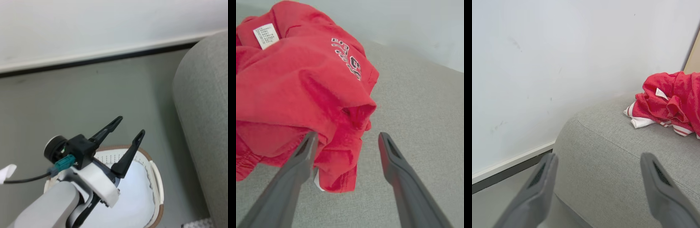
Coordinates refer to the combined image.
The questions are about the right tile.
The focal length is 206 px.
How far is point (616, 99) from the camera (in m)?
0.563
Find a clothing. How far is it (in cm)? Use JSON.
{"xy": [695, 105], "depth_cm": 39.1}
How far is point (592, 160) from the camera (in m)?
0.437
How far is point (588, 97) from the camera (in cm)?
87.1
